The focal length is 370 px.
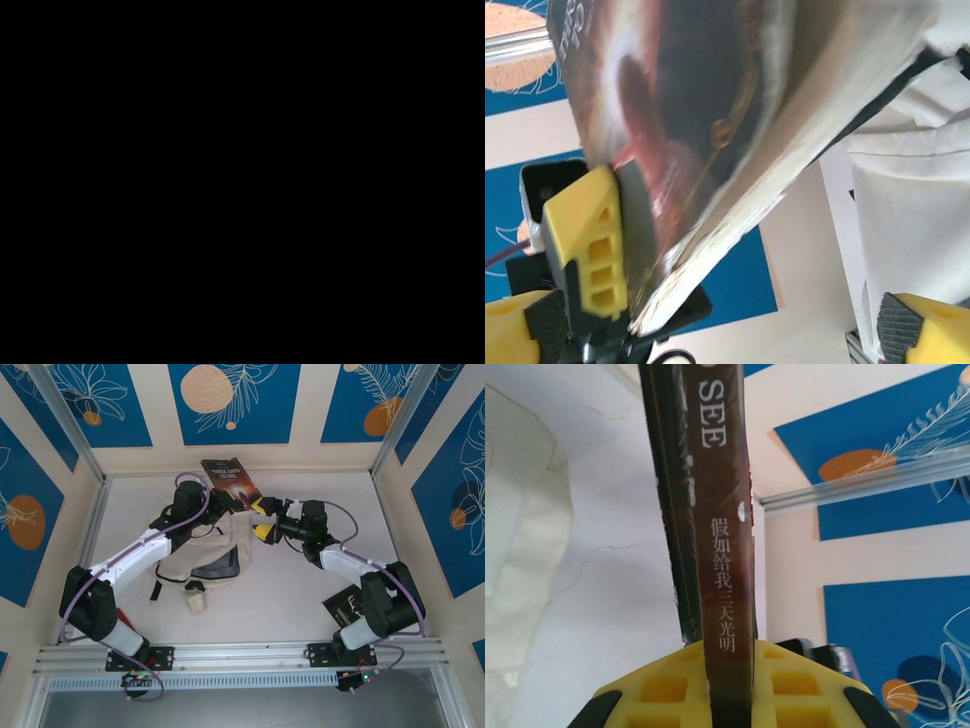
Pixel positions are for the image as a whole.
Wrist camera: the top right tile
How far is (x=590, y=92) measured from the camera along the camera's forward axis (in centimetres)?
16.7

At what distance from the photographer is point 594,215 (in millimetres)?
143

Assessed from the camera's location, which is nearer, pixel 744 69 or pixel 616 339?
pixel 744 69

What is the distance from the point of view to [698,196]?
92 millimetres

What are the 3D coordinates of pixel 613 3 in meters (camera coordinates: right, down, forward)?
(-0.041, -0.065, 0.129)

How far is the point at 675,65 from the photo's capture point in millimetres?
94

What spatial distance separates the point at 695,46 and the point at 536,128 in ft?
2.46

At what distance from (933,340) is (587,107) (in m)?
0.16

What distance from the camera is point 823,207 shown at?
29.73 inches

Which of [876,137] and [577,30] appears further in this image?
[876,137]

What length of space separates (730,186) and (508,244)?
2.542 ft

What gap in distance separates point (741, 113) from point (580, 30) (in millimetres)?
133

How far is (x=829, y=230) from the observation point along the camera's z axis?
755mm

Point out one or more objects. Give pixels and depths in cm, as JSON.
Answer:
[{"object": "book", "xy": [700, 76], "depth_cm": 8.4}]

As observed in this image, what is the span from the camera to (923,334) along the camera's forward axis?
0.250 ft

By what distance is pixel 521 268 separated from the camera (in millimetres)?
189

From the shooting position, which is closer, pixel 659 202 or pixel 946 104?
pixel 659 202

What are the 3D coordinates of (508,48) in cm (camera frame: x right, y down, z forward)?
(-43.2, -26.4, 69.6)
